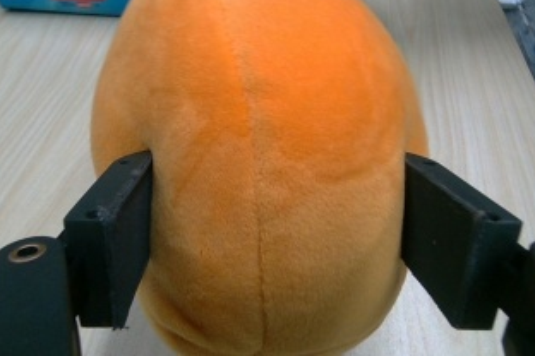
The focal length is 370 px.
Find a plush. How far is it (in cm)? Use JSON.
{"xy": [254, 86], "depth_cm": 7.6}
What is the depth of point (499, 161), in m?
0.188
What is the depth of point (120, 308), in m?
0.071
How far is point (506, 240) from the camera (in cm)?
6.7
